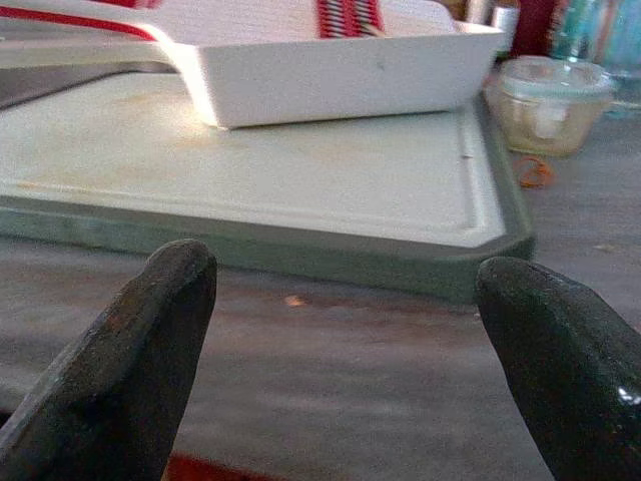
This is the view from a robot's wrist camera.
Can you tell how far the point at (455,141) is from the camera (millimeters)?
254mm
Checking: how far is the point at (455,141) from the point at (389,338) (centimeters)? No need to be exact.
16cm
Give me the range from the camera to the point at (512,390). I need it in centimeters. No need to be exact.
8cm
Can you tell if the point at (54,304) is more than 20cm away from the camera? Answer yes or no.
no
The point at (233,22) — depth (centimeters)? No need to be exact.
26cm
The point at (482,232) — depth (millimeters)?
166mm
